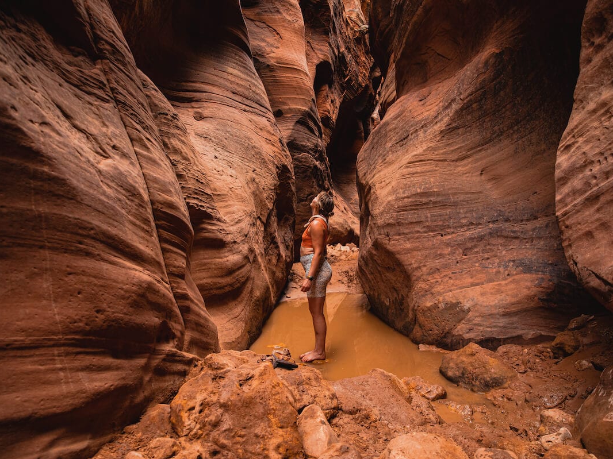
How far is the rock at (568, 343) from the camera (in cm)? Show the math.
Endpoints: (550, 345), (581, 345)
Physical span ≈ 25.0 cm
Apparent span = 581 - 550 = 31 px
Focal length ≈ 320 px
Distance = focal length * physical span / apparent span = 320 * 25.0 / 31 = 258.1 cm
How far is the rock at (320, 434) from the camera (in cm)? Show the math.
Endpoints: (302, 410), (325, 451)
Physical span ≈ 20.0 cm
Apparent span = sqrt((325 - 302)^2 + (451 - 410)^2) = 47 px
Distance = focal length * physical span / apparent span = 320 * 20.0 / 47 = 136.2 cm
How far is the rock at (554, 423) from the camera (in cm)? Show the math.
Endpoints: (539, 421), (574, 421)
Physical span ≈ 19.8 cm
Apparent span = 574 - 539 = 35 px
Distance = focal length * physical span / apparent span = 320 * 19.8 / 35 = 181.0 cm
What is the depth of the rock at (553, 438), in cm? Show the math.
Endpoints: (541, 444), (570, 432)
Physical span ≈ 16.7 cm
Apparent span = sqrt((570 - 541)^2 + (444 - 432)^2) = 31 px
Distance = focal length * physical span / apparent span = 320 * 16.7 / 31 = 172.4 cm
